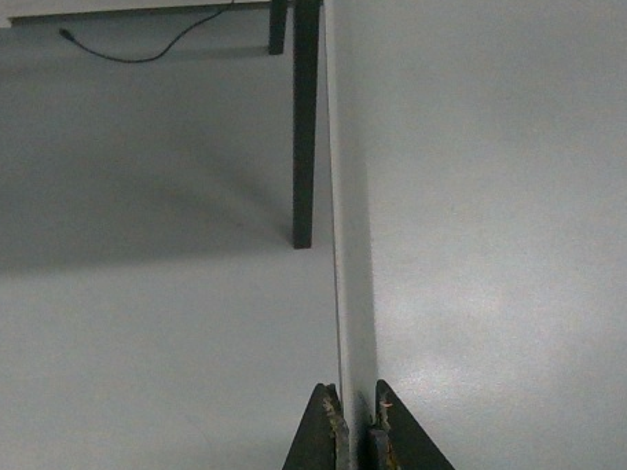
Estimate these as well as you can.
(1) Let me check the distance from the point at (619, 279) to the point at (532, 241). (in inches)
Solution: 0.8 in
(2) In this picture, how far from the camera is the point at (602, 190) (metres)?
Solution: 0.124 m
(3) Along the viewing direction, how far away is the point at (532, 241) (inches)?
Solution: 4.5 in
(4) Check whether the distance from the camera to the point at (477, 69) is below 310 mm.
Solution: Yes
